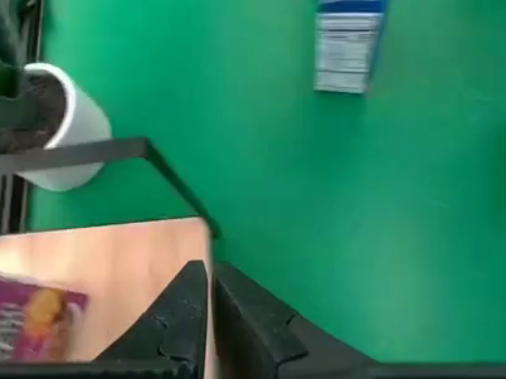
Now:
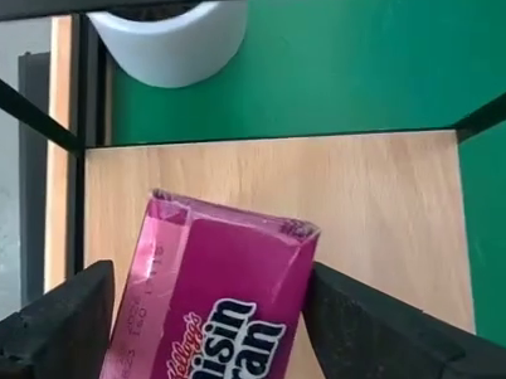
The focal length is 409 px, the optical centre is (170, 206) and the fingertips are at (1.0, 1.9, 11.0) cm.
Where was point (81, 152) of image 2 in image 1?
out of view
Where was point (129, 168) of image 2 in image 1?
[12, 247]
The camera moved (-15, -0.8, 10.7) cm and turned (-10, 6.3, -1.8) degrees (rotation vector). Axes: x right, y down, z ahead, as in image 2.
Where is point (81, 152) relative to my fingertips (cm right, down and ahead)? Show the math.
Same point in image 1: out of view, so can't triangulate
Depth by eye ≈ 22.6 cm
Right of the camera = (x − centre x) × depth ÷ focal length = (81 − 170) × 22.6 ÷ 409 = -4.9 cm
Down from the camera = (y − centre y) × depth ÷ focal length = (152 − 206) × 22.6 ÷ 409 = -3.0 cm
Offset = (right, down, depth) − fingertips = (-4.9, -3.0, 22.6) − (1.0, 1.9, 11.0) = (-5.9, -4.9, 11.6) cm
Between the fingers? no
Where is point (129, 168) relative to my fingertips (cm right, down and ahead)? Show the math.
Same point in image 1: (12, 247)
Lens distortion: small
With the camera's turn undone = (12, 247) rotated by (10, -6.3, 1.8) degrees = (-42, 170)
Parallax in x = -42 − 129 = -171 px
Pixels from centre = -42 − 170 = -212 px
Depth = (focal length × move right − pixels from centre × move ahead) ÷ parallax = (409 × (-15) − (-212) × 10.7) ÷ (-171) = (-6135 − (-2268.4)) ÷ (-171) = -3866.6 ÷ (-171) = 22.6 cm
Right of the camera = (x − centre x) × depth ÷ focal length = (129 − 170) × 22.6 ÷ 409 = -2.3 cm
Down from the camera = (y − centre y) × depth ÷ focal length = (168 − 206) × 22.6 ÷ 409 = -2.1 cm
Offset = (right, down, depth) − fingertips = (-2.3, -2.1, 22.6) − (1.0, 1.9, 11.0) = (-3.3, -4.0, 11.6) cm
Between the fingers? no
